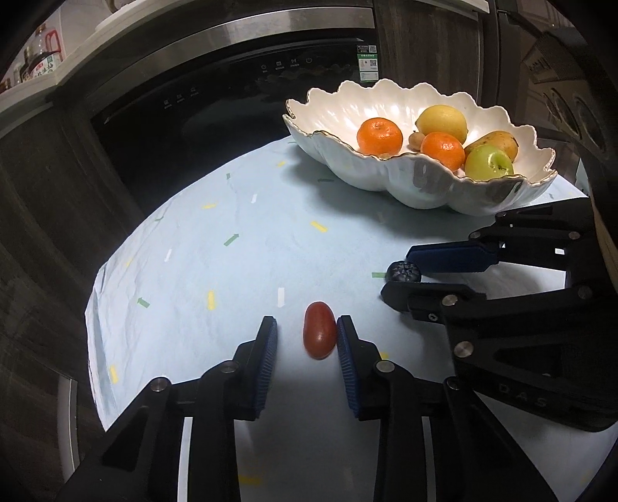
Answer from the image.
From this vantage point, how far off is the pale blue tablecloth near (x=240, y=270) (centimetres)? Round it. Use a full sentence.
The image puts the pale blue tablecloth near (x=240, y=270) at a depth of 16 cm.

Camera distance of the red cherry tomato near (x=319, y=335) (centimetres)? Round it. Use a full sentence.
The camera's distance to the red cherry tomato near (x=319, y=335) comes out to 11 cm.

Where along the depth axis is the dark built-in appliance near (x=232, y=100), counting from the camera (centimetres)? Round it. Use a full sentence.
Looking through the camera, the dark built-in appliance near (x=232, y=100) is about 35 cm away.

